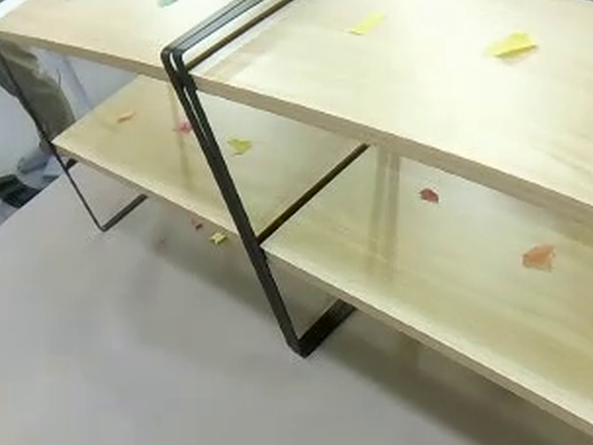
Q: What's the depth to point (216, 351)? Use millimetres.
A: 760 mm
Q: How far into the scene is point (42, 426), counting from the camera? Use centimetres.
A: 75 cm
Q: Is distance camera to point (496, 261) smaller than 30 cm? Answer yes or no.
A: no
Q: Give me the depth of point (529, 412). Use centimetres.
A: 61 cm
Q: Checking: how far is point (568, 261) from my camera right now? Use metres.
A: 0.52 m
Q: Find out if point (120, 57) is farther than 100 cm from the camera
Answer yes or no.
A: no
